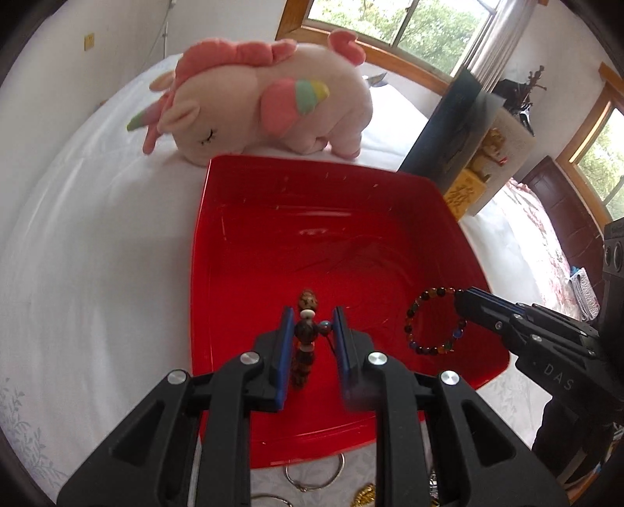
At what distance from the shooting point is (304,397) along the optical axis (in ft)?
0.532

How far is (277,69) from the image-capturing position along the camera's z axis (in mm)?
200

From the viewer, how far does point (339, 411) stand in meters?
0.162

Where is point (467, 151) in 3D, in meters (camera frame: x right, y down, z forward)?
(0.189, -0.129, 0.229)

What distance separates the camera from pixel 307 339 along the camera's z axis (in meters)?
0.114

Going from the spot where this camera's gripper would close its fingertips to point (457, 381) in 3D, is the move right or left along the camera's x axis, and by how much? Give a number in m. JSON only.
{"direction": "right", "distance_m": 0.048}

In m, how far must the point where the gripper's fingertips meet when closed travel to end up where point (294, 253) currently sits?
0.109

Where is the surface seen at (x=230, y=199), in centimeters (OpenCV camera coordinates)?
(-8.4, -5.8, 22.9)

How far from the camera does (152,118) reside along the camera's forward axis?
17.9 cm

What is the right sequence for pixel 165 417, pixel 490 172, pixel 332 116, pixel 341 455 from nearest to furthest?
pixel 165 417 < pixel 341 455 < pixel 332 116 < pixel 490 172

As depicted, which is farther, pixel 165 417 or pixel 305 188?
pixel 305 188

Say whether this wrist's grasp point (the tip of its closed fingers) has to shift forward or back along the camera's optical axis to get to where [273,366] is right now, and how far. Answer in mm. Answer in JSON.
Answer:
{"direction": "back", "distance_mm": 54}

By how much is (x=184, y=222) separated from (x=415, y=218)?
270 millimetres

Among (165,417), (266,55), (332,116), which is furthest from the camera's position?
(332,116)

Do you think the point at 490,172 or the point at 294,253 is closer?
the point at 294,253

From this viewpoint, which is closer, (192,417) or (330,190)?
(192,417)

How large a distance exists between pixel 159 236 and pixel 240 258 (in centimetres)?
8.8

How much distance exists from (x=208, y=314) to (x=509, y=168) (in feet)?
1.552

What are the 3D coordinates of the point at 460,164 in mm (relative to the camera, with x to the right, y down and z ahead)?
(183, -115, 242)

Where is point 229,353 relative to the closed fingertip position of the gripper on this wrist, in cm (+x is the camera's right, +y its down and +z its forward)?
(-6.4, 4.0, 3.4)

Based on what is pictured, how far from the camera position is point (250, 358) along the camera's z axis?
0.078 meters

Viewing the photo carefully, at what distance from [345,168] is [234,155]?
0.353 ft

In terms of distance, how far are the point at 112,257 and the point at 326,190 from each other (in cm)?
23.4

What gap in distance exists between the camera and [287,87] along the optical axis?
200 millimetres

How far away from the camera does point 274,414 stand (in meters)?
0.149

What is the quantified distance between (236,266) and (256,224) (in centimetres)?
5.3

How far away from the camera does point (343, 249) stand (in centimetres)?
25.0
